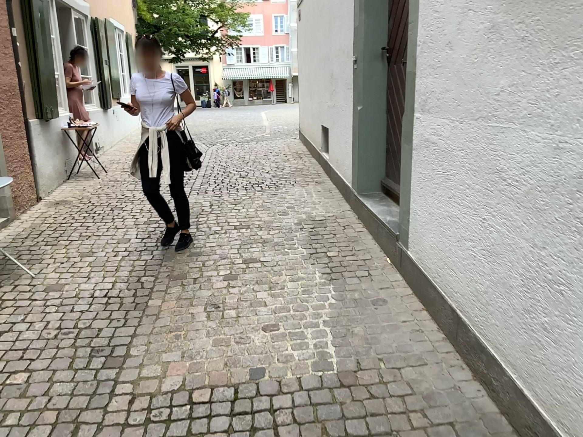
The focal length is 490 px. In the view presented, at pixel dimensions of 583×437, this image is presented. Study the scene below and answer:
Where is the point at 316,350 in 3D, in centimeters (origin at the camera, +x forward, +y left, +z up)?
(244, -15, -66)

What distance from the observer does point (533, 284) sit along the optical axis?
1.69 meters

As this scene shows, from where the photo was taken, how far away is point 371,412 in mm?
1999

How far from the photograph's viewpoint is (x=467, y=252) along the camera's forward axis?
7.33 feet

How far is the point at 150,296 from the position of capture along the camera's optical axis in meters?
3.12

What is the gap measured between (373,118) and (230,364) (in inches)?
111

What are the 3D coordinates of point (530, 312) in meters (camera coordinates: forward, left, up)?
(1.72, -0.86, -0.33)

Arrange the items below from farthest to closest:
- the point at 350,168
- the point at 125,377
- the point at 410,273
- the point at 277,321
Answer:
the point at 350,168 → the point at 410,273 → the point at 277,321 → the point at 125,377

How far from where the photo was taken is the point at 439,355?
235 centimetres

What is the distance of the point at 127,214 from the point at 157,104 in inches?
62.0

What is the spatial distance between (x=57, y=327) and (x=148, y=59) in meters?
2.05

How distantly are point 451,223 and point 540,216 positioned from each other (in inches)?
30.3

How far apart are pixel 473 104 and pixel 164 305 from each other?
6.80 ft

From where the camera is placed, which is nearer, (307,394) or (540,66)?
(540,66)

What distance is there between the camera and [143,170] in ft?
12.5

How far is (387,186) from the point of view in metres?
4.33

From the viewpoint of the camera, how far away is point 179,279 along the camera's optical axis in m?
3.33

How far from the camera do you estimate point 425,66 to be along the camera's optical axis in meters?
2.63

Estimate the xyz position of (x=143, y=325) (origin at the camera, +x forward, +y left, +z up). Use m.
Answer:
(2.77, 0.82, -0.61)

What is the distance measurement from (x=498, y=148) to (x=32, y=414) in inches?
87.5

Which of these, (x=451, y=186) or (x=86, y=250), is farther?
(x=86, y=250)

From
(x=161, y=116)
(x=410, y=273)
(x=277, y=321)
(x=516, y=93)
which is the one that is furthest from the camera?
(x=161, y=116)

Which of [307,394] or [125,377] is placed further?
[125,377]
